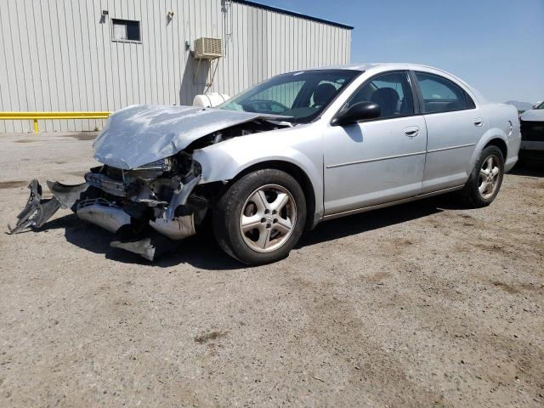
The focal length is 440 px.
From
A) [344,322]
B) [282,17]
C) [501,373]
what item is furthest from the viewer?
[282,17]

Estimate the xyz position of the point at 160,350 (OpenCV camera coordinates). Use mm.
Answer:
(-576, 756, 2266)

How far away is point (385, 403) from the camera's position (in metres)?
1.91

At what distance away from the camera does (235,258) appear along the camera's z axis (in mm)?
3305

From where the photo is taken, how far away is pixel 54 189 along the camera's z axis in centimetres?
405

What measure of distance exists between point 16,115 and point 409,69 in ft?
47.4

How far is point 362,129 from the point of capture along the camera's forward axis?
12.3 ft

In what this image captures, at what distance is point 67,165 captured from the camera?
25.9ft

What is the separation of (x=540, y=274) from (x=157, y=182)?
9.64 feet

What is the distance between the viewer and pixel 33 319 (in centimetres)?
255

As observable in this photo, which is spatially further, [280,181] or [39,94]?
[39,94]

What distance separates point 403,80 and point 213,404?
3510 mm

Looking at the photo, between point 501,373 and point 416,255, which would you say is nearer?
point 501,373

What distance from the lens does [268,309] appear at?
106 inches

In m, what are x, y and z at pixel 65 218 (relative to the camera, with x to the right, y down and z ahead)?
(-2.13, 0.15, 4.54)

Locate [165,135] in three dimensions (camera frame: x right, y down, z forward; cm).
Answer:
(-79, -51, 326)

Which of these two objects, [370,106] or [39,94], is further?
[39,94]

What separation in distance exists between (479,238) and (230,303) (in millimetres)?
2598

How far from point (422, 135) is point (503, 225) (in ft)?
4.49

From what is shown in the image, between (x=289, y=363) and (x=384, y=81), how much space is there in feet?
9.50

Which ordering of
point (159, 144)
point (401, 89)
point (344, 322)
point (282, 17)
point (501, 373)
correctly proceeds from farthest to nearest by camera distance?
point (282, 17)
point (401, 89)
point (159, 144)
point (344, 322)
point (501, 373)

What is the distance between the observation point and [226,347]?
2.31m

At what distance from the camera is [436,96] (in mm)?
4492
